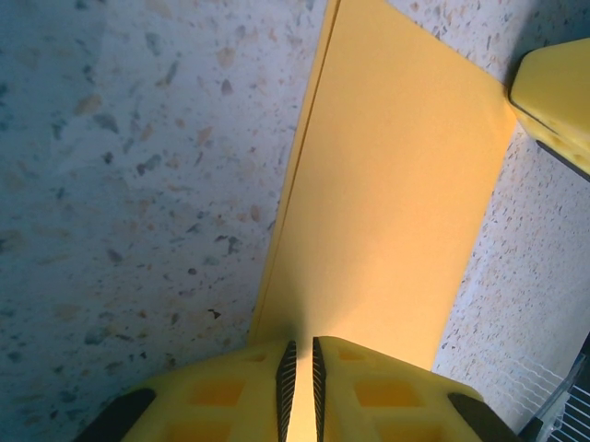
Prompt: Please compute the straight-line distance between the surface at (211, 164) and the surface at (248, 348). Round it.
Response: 0.04 m.

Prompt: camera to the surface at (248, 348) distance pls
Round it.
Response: 0.08 m.

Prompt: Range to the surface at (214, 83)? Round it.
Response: 0.06 m.

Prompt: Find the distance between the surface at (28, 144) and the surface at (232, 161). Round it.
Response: 0.03 m.

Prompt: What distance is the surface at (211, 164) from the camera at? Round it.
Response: 0.06 m.

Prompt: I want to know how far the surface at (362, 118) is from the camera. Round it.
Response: 0.08 m.

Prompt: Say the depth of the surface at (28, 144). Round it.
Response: 0.05 m.

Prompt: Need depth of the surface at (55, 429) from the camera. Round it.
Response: 0.06 m.

